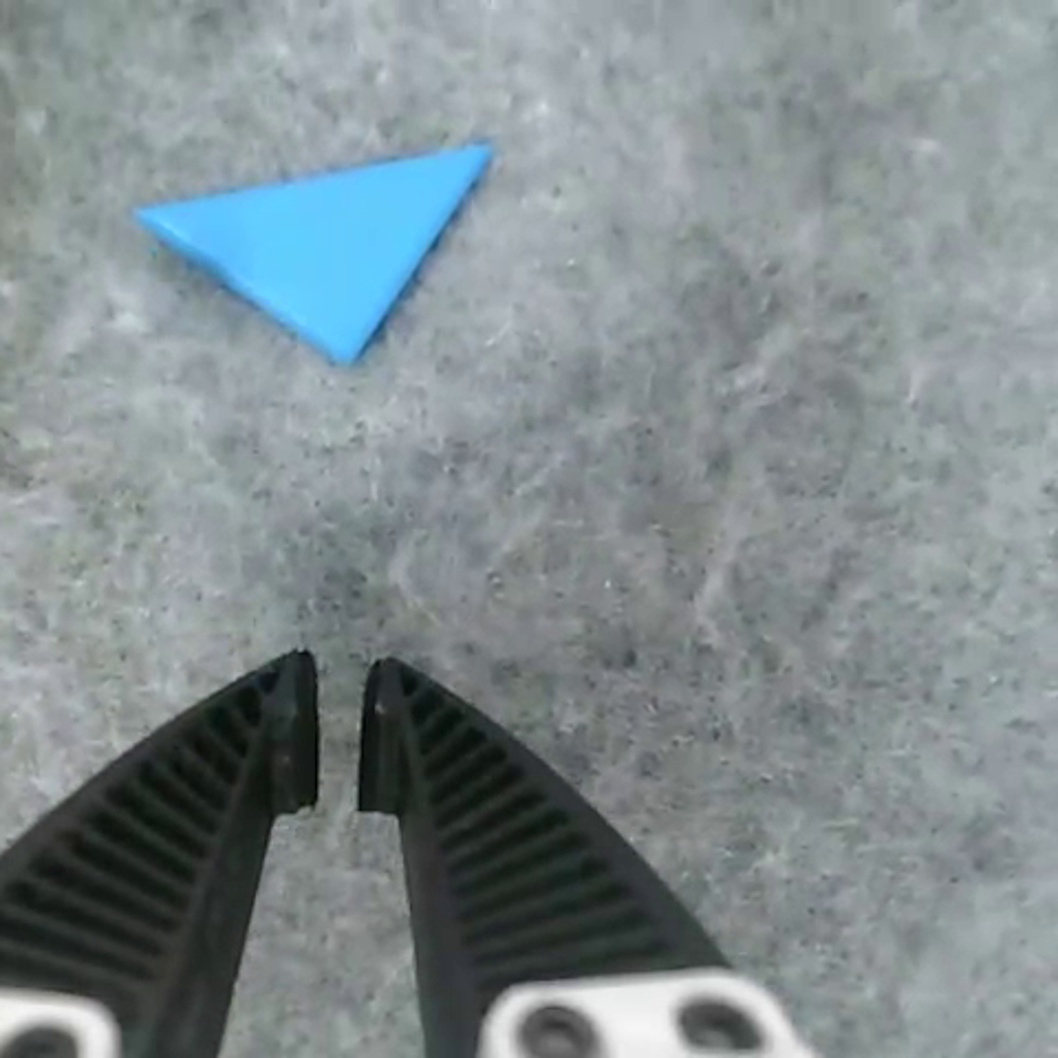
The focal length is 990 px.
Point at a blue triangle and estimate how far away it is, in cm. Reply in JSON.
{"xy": [327, 247], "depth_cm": 13.3}
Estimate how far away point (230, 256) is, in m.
0.132
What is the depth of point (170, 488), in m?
0.139
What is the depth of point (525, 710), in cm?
14.5
